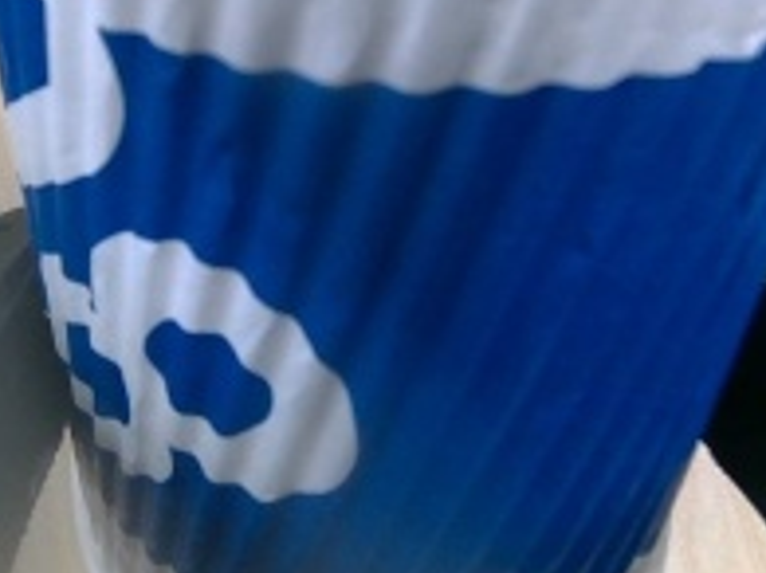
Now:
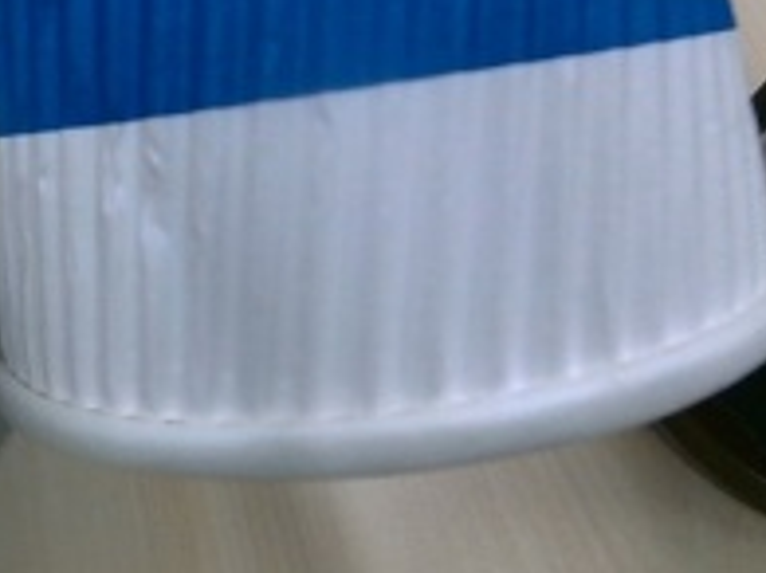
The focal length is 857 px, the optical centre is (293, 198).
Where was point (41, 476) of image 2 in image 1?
hidden
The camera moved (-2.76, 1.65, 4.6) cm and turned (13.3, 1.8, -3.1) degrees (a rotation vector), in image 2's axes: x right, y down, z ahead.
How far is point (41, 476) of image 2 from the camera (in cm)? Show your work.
In image 1: hidden, so can't triangulate
Depth ≈ 17.7 cm
